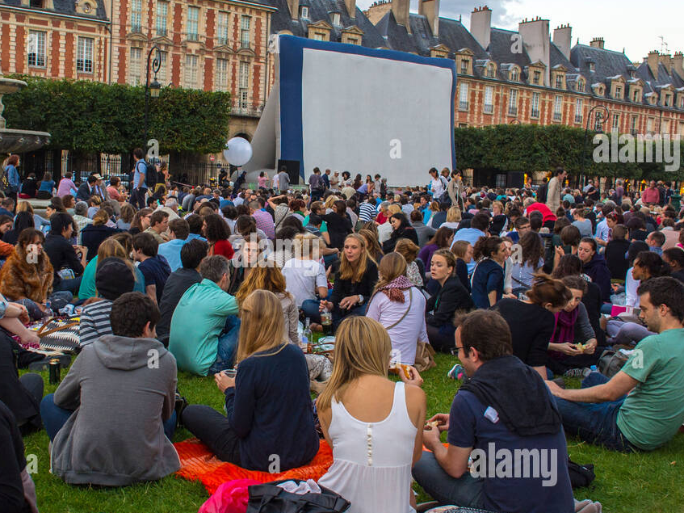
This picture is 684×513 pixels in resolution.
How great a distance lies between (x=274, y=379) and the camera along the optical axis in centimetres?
442

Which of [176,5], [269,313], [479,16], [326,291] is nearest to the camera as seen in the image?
[269,313]

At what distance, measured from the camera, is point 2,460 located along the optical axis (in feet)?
10.3

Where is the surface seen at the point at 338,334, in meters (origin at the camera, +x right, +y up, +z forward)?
(-0.02, -0.40, 3.92)

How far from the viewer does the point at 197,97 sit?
38743mm

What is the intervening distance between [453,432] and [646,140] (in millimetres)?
52393

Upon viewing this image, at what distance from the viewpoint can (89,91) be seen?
34403mm

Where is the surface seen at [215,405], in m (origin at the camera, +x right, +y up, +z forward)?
(-1.02, -1.20, 6.14)

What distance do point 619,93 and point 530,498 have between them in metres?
67.5

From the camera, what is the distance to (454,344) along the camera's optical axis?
809 cm

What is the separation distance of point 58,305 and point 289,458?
5.14 meters

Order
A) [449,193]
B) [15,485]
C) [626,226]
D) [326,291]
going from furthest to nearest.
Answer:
[449,193] > [626,226] > [326,291] > [15,485]

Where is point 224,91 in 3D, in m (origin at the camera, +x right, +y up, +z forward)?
(-6.43, 8.94, 42.06)

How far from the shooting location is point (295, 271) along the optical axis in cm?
848

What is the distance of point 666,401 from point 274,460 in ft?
8.96

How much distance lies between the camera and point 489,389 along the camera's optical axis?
376 cm

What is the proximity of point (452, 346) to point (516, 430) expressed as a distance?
4.52 metres

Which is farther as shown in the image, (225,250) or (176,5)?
(176,5)

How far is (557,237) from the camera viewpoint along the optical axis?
12111 mm

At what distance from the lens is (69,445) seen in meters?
4.44

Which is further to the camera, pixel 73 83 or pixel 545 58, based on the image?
pixel 545 58

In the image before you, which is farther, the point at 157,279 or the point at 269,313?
the point at 157,279

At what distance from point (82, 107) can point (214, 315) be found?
30511 mm
